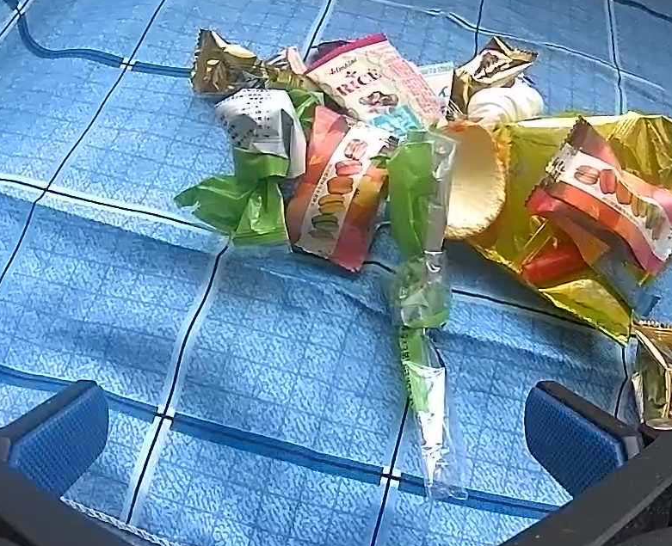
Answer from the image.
[request] I'm trying to tell which is farther from the camera, the surface at (642, 24) or the blue checked cloth located at (51, 137).
[reply] surface at (642, 24)
[request] Any idea how far the blue checked cloth located at (51, 137) is from the surface at (409, 201)? [cm]
[reply] 22.1
[request] Nearer to camera: the surface at (248, 32), or the surface at (409, 201)?
[reply] surface at (409, 201)
[request] Please tell me whether the surface at (246, 500) or the surface at (99, 206) is farther from the camera.
[reply] surface at (99, 206)
